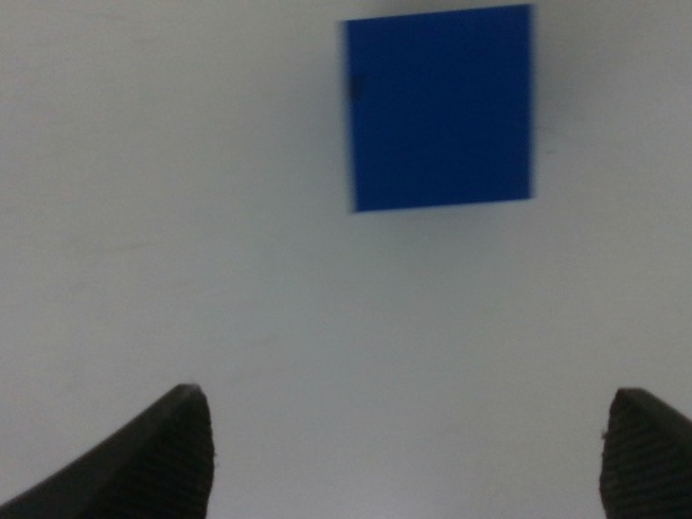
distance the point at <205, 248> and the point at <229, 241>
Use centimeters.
0.9 cm.
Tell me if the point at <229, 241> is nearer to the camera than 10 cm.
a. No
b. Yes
a
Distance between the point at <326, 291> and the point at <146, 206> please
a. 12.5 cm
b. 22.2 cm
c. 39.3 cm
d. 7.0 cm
d
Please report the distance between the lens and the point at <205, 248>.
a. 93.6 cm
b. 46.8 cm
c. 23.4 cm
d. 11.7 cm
c
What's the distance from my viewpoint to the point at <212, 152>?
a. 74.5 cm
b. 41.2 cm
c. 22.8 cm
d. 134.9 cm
c
